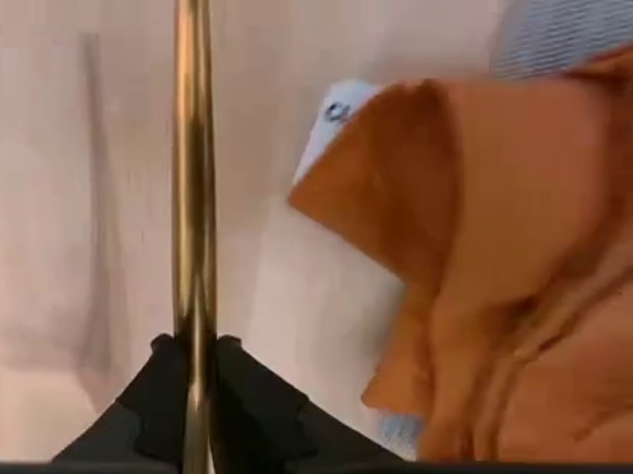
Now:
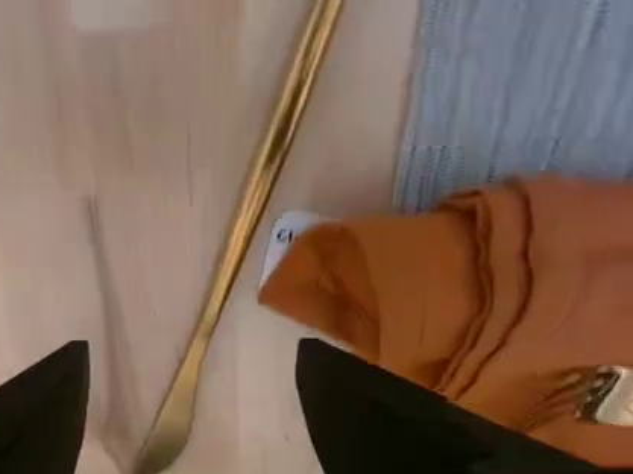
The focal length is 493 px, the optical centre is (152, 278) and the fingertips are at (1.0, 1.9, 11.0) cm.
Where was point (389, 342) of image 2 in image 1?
[461, 272]
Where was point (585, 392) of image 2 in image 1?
out of view
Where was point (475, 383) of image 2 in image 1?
[568, 337]
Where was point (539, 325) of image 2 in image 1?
out of view
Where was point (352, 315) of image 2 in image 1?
[406, 233]
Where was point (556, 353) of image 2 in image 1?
out of view
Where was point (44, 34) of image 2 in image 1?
out of view
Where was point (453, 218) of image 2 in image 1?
[587, 86]
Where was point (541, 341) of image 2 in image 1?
out of view
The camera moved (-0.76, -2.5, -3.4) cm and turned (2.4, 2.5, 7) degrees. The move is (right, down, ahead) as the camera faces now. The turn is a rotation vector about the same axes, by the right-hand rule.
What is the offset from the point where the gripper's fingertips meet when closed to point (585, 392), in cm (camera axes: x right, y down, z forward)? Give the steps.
Match in image 1: out of view, so can't triangulate
Depth ≈ 14.2 cm
Right of the camera = (x - centre x) * depth / focal length = (585 - 152) * 14.2 / 493 = 12.5 cm
Down from the camera = (y - centre y) * depth / focal length = (392 - 278) * 14.2 / 493 = 3.3 cm
From the fingertips = (right, down, depth) - fingertips = (12.5, 3.3, 14.2) - (1.0, 1.9, 11.0) = (11.5, 1.4, 3.2) cm
Would the fingertips close on that exact spot? no
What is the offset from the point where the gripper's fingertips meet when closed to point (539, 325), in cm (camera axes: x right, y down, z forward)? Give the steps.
Match in image 1: out of view, so can't triangulate
Depth ≈ 12.4 cm
Right of the camera ≈ 9.9 cm
Down from the camera ≈ 1.2 cm
From the fingertips = (right, down, depth) - fingertips = (9.9, 1.2, 12.4) - (1.0, 1.9, 11.0) = (8.9, -0.7, 1.4) cm
Would the fingertips close on that exact spot? no
